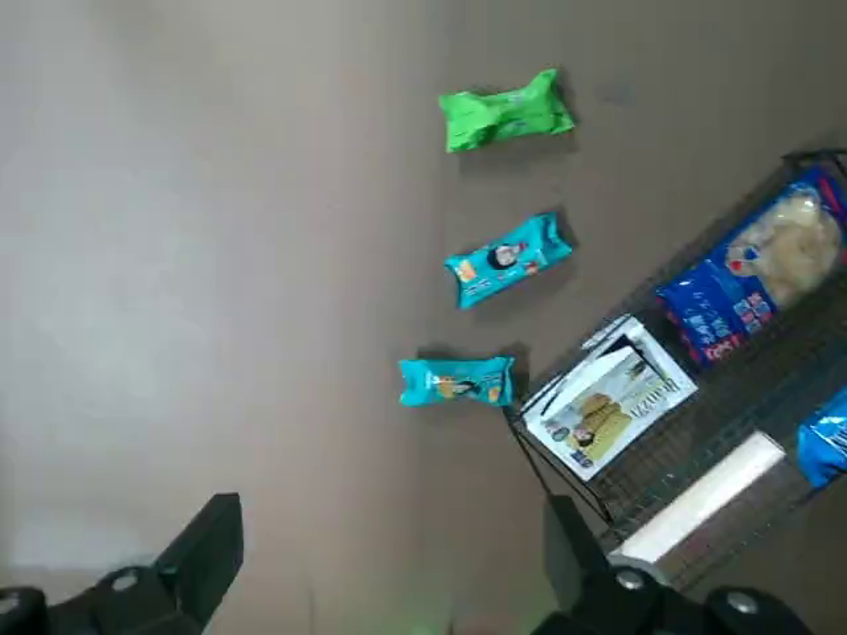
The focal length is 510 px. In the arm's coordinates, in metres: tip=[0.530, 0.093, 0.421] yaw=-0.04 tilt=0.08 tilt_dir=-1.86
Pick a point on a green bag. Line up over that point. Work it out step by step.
Green bag: at (481, 119)
Going straight down, the gripper lands at: (426, 294)
Gap right in the image ≈ 0.053 m
Gap up in the image ≈ 0.176 m
Image right, in the arm's axes = (cos(yaw), sin(yaw)) = (cos(-0.04), sin(-0.04)) = (0.999, -0.040)
Image up, in the arm's axes = (-sin(yaw), cos(yaw)) = (0.040, 0.999)
Move = gap right * image right + gap up * image up = 0.053 * (0.999, -0.040) + 0.176 * (0.040, 0.999) = (0.060, 0.174) m
Goal = tip + move = (0.530, 0.093) + (0.060, 0.174) = (0.590, 0.267) m
Distance to move = sqrt(0.060^2 + 0.174^2) = 0.184 m
Lined up to begin with (within 0.02 m)? 0.184 >= 0.02, so no
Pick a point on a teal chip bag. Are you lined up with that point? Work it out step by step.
Teal chip bag: at (433, 380)
Going straight down, the gripper lands at: (426, 294)
Gap right in the image ≈ 0.007 m
Gap up in the image ≈ -0.085 m
Image right, in the arm's axes = (cos(yaw), sin(yaw)) = (cos(-0.04), sin(-0.04)) = (0.999, -0.040)
Image up, in the arm's axes = (-sin(yaw), cos(yaw)) = (0.040, 0.999)
Move = gap right * image right + gap up * image up = 0.007 * (0.999, -0.040) + (-0.085) * (0.040, 0.999) = (0.004, -0.085) m
Goal = tip + move = (0.530, 0.093) + (0.004, -0.085) = (0.534, 0.008) m
Distance to move = sqrt(0.004^2 + (-0.085)^2) = 0.085 m
Lined up (within 0.02 m)? 0.085 >= 0.02, so no
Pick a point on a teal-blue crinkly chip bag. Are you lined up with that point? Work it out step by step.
Teal-blue crinkly chip bag: at (534, 245)
Going straight down, the gripper lands at: (426, 294)
Gap right in the image ≈ 0.109 m
Gap up in the image ≈ 0.056 m
Image right, in the arm's axes = (cos(yaw), sin(yaw)) = (cos(-0.04), sin(-0.04)) = (0.999, -0.040)
Image up, in the arm's axes = (-sin(yaw), cos(yaw)) = (0.040, 0.999)
Move = gap right * image right + gap up * image up = 0.109 * (0.999, -0.040) + 0.056 * (0.040, 0.999) = (0.111, 0.052) m
Goal = tip + move = (0.530, 0.093) + (0.111, 0.052) = (0.641, 0.145) m
Distance to move = sqrt(0.111^2 + 0.052^2) = 0.123 m
Lined up (within 0.02 m)? 0.123 >= 0.02, so no
